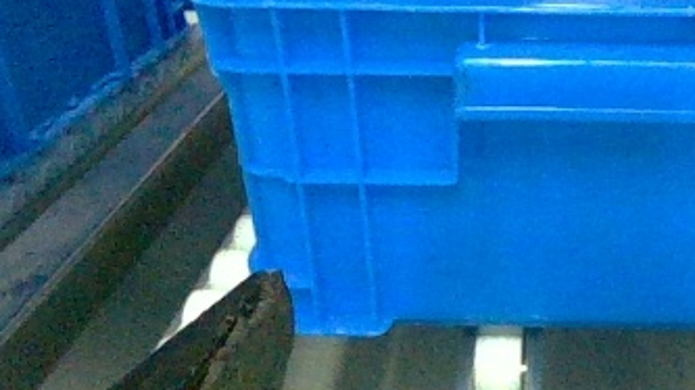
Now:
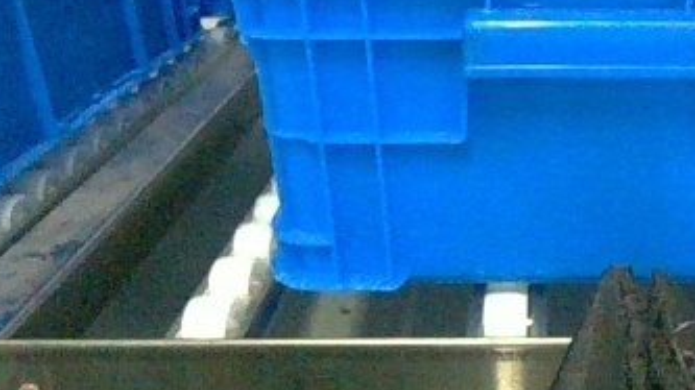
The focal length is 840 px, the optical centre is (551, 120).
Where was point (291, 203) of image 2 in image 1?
[268, 240]
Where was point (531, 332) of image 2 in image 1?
[525, 381]
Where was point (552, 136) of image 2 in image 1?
[550, 179]
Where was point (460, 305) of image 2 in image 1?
[450, 349]
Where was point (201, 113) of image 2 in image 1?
[181, 124]
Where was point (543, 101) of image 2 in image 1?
[541, 141]
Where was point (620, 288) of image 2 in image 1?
on the gripper
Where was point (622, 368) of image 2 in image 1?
on the gripper
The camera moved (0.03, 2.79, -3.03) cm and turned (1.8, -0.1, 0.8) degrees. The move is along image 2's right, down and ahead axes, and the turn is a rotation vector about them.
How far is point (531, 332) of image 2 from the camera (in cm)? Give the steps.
Match in image 1: (525, 381)
Lens distortion: small
Without the rotation = (525, 381) rotated by (-1.8, 0.1, -0.8) degrees = (530, 411)
Disparity in y = 411 − 332 = 79 px
Pixels from centre = 411 − 120 = 291 px
Depth = (focal length × move down − pixels from centre × move ahead) ÷ disparity = (840 × 2.79 − 291 × (-3.03)) ÷ 79 = (2343.6 − (-881.73)) ÷ 79 = 3225.33 ÷ 79 = 40.8 cm
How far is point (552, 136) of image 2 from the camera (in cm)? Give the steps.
Match in image 1: (550, 179)
Lens distortion: small
Without the rotation = (550, 179) rotated by (-1.8, 0.1, -0.8) degrees = (552, 206)
Disparity in y = 206 − 136 = 70 px
Pixels from centre = 206 − 120 = 86 px
Depth = (focal length × move down − pixels from centre × move ahead) ÷ disparity = (840 × 2.79 − 86 × (-3.03)) ÷ 70 = (2343.6 − (-260.58)) ÷ 70 = 2604.18 ÷ 70 = 37.2 cm
